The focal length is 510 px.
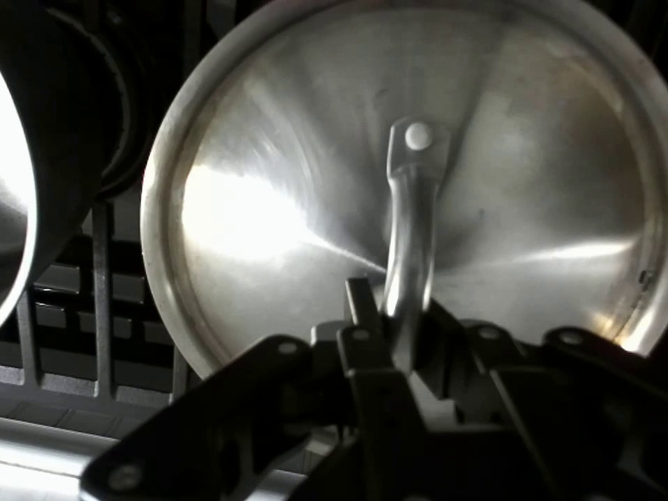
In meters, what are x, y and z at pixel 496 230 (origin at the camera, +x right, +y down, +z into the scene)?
(0.055, -0.007, 0.179)

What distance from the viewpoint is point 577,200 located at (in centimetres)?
17.9

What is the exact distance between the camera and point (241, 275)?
0.640 feet

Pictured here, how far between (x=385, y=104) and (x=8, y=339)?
0.30 metres

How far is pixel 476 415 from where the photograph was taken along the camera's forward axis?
4.37 inches

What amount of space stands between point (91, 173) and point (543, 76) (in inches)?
7.68

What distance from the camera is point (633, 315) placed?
0.19 m

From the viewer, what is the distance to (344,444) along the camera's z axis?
0.09 m

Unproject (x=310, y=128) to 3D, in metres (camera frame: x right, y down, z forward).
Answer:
(-0.008, -0.041, 0.172)

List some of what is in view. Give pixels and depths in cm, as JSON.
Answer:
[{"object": "silver lid", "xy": [360, 174], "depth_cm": 17.4}]

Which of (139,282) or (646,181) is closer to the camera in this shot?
(646,181)

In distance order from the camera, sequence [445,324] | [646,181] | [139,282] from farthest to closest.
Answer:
[139,282] → [646,181] → [445,324]

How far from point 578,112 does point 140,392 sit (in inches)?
11.71

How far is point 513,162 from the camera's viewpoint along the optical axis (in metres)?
0.17

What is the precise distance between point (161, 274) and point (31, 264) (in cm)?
4.8

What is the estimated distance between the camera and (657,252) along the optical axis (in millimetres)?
186

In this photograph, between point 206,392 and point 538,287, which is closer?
point 206,392

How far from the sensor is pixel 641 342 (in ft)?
0.62
